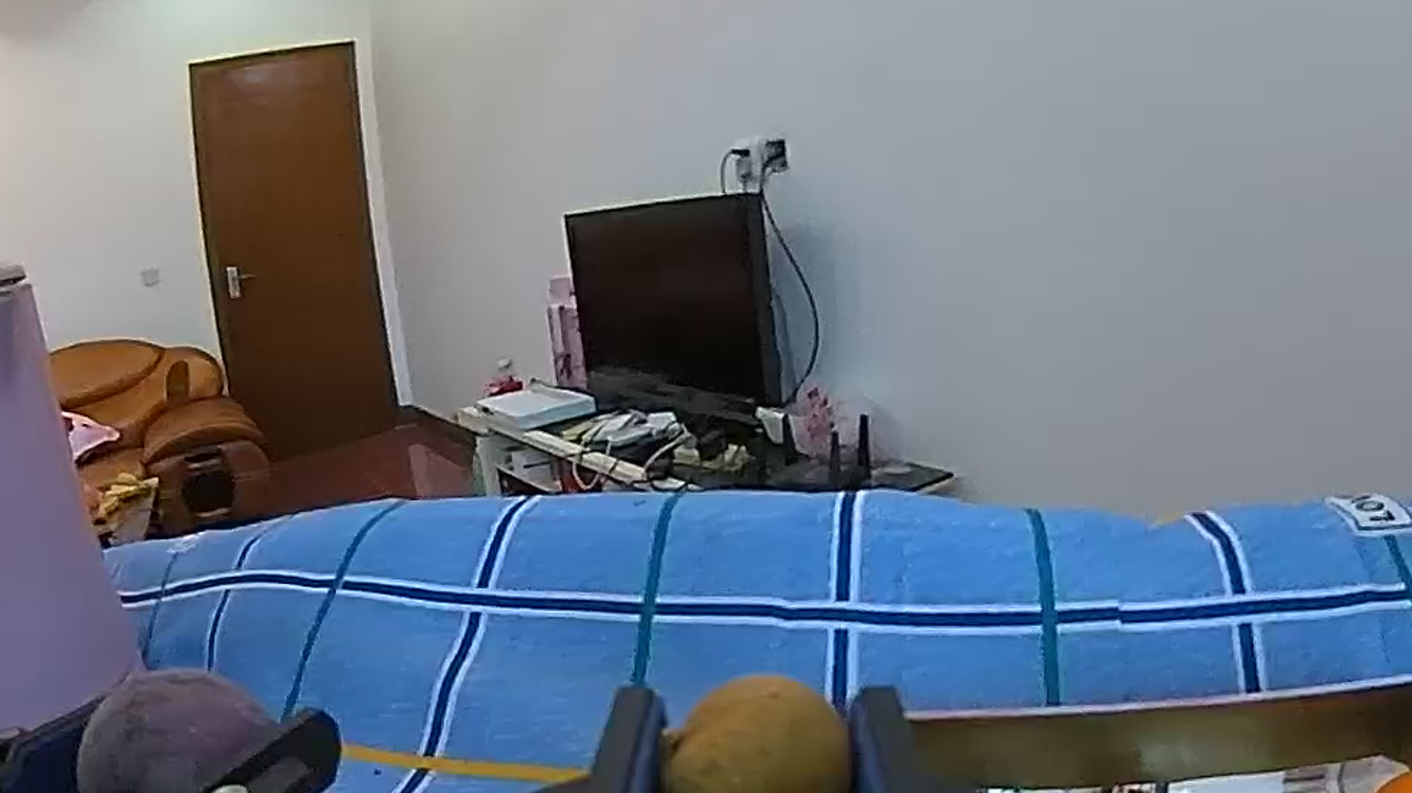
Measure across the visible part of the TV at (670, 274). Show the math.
Actual size ≈ 44.0 cm
Edge pixels: (663, 200), (683, 389)
Size in the image = √((683 − 663)² + (389 − 200)²) = 190 px
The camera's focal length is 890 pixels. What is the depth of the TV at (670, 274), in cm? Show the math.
Distance = focal length × actual size ÷ size in the image = 890 × 44.0 ÷ 190 = 206.1 cm
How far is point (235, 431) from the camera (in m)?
3.012
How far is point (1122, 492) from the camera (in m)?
1.355
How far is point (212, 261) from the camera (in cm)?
366.3
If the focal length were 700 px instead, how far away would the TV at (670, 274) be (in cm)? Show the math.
Distance = focal length × actual size ÷ size in the image = 700 × 44.0 ÷ 190 = 162.1 cm
